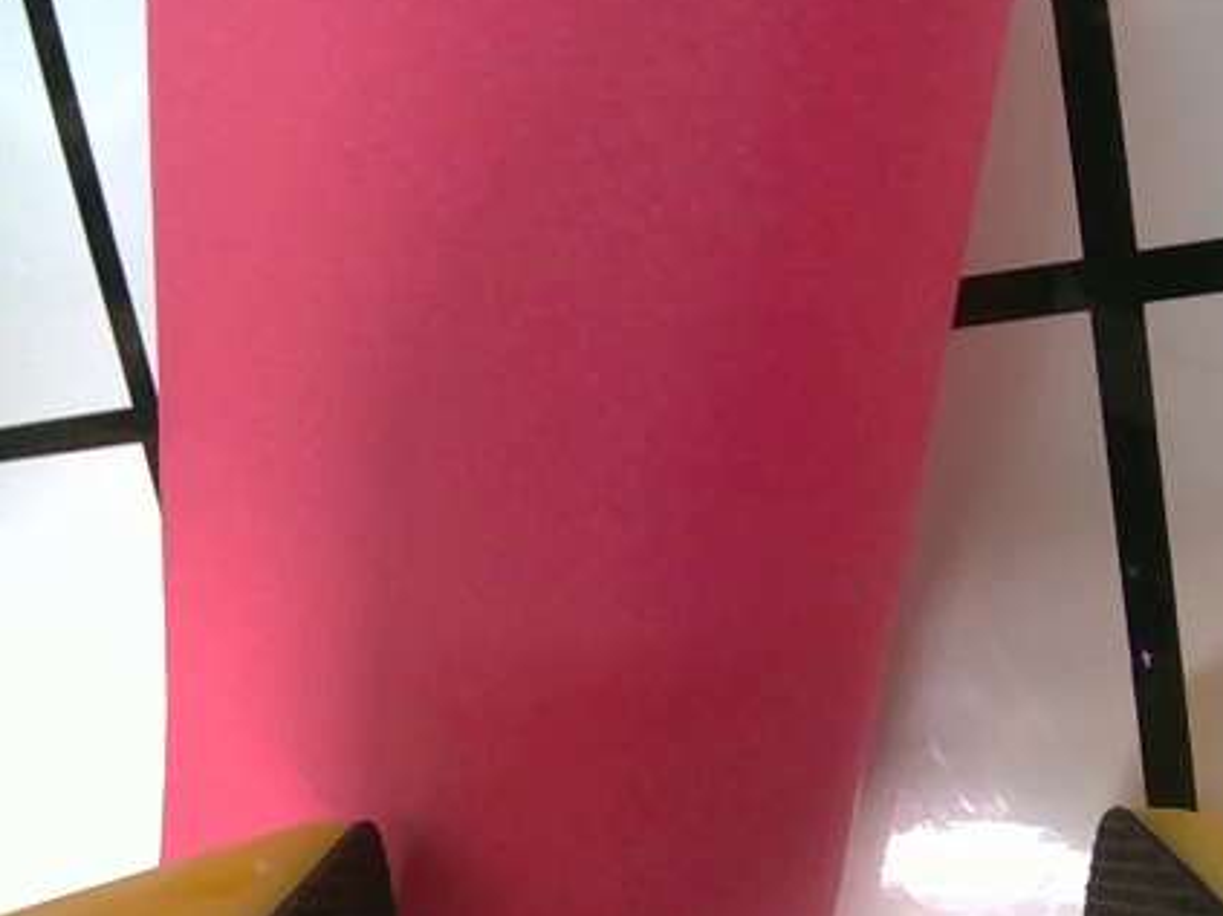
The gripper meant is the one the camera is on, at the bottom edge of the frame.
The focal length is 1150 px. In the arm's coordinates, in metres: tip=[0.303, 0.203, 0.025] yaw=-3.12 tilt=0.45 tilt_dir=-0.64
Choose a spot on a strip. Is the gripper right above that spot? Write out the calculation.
Strip: at (571, 385)
Going straight down, the gripper lands at: (765, 835)
Offset right in the picture ≈ -0.014 m
Offset up in the picture ≈ 0.039 m
Picture right, in the arm's axes = (cos(yaw), sin(yaw)) = (cos(-3.12), sin(-3.12)) = (-1.000, -0.022)
Picture up, in the arm's axes = (-sin(yaw), cos(yaw)) = (0.022, -1.000)
Move = offset right × picture right + offset up × picture up = -0.014 × (-1.000, -0.022) + 0.039 × (0.022, -1.000) = (0.015, -0.039) m
Target = tip + move = (0.303, 0.203) + (0.015, -0.039) = (0.318, 0.164) m
Distance to move = √(0.015² + (-0.039)²) = 0.042 m
Lined up (within 0.02 m)? 0.042 ≥ 0.02, so no
